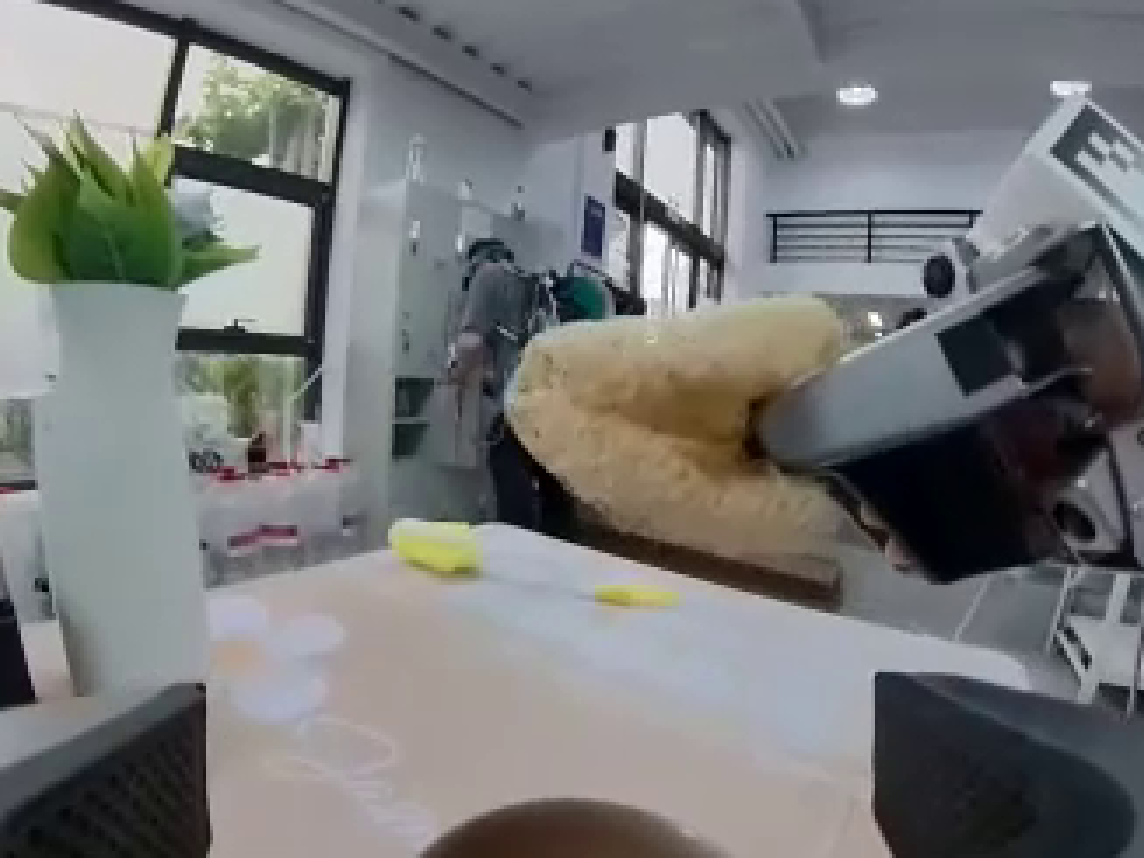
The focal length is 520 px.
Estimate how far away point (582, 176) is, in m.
4.05
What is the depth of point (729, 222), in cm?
628.0
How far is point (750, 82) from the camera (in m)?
2.52
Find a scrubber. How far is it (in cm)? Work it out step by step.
Location: (662, 421)
Opposite edges: (675, 320), (675, 544)
Size in the image = 544 − 320 = 224 px
Actual size ≈ 6.0 cm
Distance = focal length × actual size ÷ size in the image = 520 × 6.0 ÷ 224 = 13.9 cm
